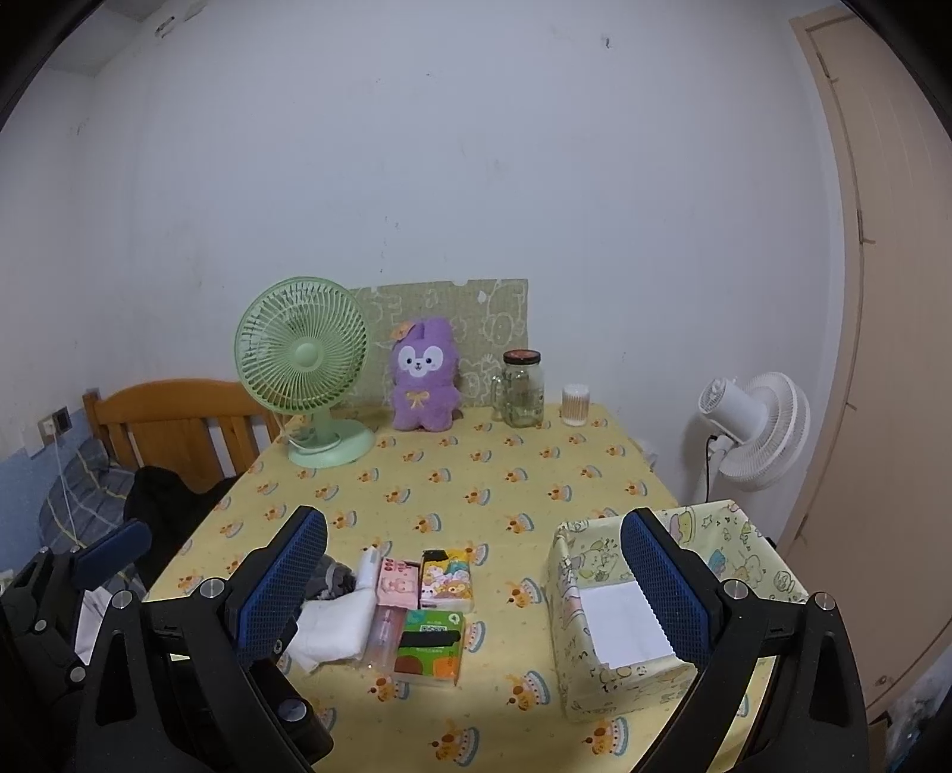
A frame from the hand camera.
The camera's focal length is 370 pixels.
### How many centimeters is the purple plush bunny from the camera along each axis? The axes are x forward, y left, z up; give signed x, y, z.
(70.5, 9.4, 9.6)

